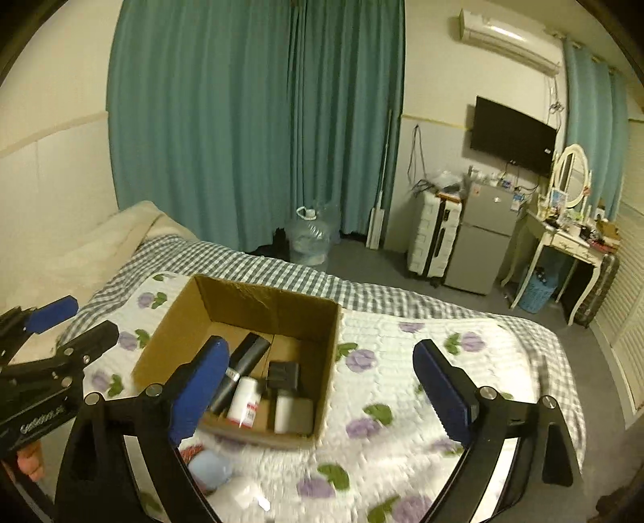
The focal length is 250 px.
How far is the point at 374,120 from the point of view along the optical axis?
5.590ft

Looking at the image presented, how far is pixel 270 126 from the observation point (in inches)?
64.43

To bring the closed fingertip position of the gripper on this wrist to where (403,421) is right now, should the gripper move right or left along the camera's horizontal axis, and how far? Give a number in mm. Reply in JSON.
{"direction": "right", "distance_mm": 104}

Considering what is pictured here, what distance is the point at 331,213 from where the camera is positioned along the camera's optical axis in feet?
6.588

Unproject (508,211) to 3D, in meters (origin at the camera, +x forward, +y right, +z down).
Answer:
(1.260, 1.227, -0.386)

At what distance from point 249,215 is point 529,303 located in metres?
2.197

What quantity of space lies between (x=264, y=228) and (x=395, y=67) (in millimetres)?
1720

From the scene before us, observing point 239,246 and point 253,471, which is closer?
point 253,471

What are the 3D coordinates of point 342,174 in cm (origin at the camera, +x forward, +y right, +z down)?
(203.8, 18.2, -82.5)

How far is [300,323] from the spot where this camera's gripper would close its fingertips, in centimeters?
24.0

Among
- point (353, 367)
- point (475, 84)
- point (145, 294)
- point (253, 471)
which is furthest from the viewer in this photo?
point (475, 84)

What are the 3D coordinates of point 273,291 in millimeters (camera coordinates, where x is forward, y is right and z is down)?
(332, -65, 28)

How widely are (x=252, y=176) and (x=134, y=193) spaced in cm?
91.7

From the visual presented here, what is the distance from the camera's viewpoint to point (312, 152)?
2009 millimetres

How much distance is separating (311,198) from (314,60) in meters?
1.311

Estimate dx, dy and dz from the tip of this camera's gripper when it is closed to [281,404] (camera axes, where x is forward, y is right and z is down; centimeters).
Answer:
(15.5, -5.3, 13.6)

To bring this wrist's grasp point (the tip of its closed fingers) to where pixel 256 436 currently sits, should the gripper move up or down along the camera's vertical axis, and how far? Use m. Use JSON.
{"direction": "down", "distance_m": 0.130}

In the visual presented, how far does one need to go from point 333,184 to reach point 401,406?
2.027m

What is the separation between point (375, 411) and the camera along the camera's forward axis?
0.966 ft

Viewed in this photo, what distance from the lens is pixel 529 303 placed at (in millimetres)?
1361

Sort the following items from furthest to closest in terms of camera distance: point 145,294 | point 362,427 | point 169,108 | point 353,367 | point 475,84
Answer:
point 475,84
point 169,108
point 145,294
point 353,367
point 362,427

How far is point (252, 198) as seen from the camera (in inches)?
67.10

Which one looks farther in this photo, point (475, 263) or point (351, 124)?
point (351, 124)

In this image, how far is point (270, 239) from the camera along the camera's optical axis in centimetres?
202.9

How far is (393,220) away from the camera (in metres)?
2.019

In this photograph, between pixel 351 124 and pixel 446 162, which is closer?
pixel 446 162

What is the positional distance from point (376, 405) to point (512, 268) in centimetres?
200.2
